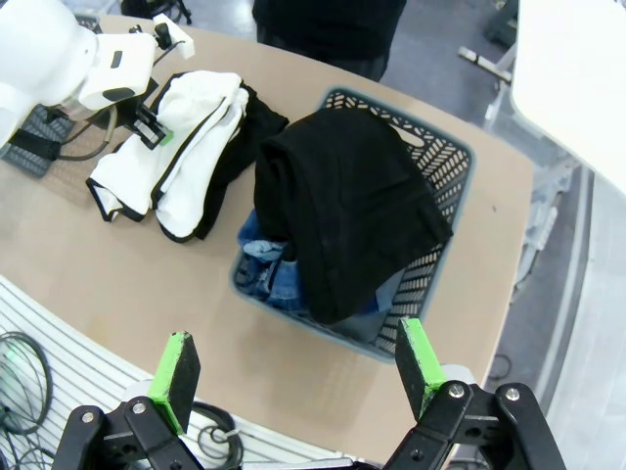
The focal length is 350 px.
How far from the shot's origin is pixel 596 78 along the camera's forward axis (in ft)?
2.269

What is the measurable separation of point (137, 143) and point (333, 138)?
1.011 feet

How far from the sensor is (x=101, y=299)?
487mm

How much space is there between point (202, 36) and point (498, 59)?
1896 millimetres

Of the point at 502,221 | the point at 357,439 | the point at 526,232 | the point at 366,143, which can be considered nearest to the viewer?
the point at 366,143

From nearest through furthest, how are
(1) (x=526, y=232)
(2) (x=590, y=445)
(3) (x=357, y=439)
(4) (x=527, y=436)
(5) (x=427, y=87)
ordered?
1. (4) (x=527, y=436)
2. (3) (x=357, y=439)
3. (2) (x=590, y=445)
4. (1) (x=526, y=232)
5. (5) (x=427, y=87)

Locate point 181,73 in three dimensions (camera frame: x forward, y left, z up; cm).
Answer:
(55.3, 23.3, 29.9)

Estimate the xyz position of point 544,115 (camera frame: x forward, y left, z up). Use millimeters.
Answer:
(628, -506, 280)

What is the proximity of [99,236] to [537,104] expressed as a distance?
0.900 m

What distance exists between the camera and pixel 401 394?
1.611 ft

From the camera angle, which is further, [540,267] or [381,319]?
[540,267]

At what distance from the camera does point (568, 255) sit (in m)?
1.518

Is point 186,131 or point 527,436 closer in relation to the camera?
point 527,436

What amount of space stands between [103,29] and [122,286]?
57.7 centimetres

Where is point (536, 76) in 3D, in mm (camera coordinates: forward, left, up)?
(655, -524, 390)

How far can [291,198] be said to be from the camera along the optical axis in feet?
1.048

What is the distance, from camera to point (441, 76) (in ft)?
5.512

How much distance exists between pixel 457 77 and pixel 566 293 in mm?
1271

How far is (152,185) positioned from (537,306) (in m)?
1.676

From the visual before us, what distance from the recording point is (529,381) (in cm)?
137.7

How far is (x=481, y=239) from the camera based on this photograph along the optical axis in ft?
1.800

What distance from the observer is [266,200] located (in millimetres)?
343

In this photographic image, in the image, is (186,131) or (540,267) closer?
(186,131)
